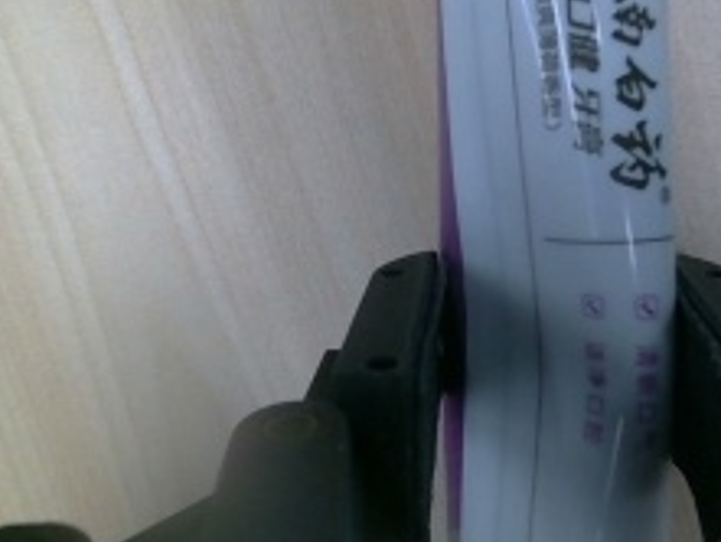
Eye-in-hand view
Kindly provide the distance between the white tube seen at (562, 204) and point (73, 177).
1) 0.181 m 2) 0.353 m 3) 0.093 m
3)
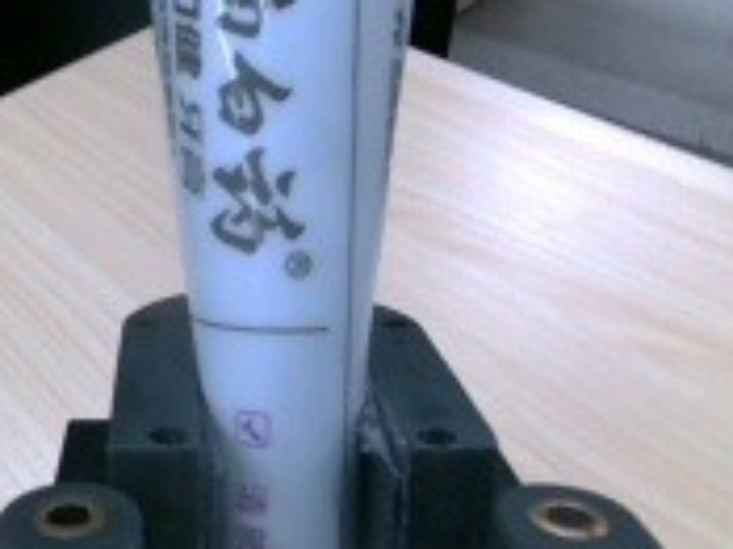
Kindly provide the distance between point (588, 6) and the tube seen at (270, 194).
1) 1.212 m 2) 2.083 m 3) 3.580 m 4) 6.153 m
2)
